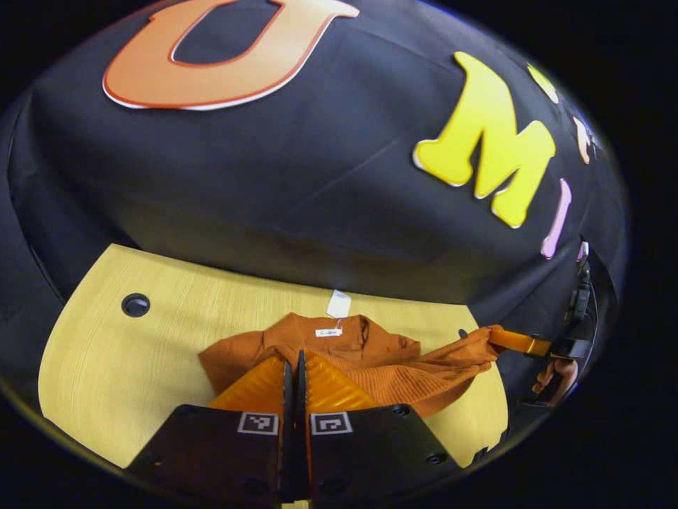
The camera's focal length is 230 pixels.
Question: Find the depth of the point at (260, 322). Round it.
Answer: 34 cm

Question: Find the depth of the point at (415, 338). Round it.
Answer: 47 cm

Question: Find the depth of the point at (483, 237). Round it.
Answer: 36 cm

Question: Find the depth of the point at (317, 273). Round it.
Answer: 39 cm

